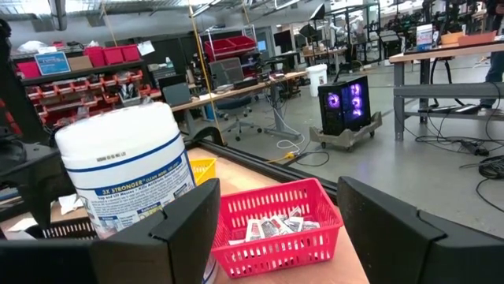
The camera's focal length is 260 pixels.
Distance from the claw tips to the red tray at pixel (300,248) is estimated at 0.220 meters.
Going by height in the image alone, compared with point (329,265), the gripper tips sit higher.
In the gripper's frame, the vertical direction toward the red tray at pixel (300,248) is down.
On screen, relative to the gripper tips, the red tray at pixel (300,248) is lower.
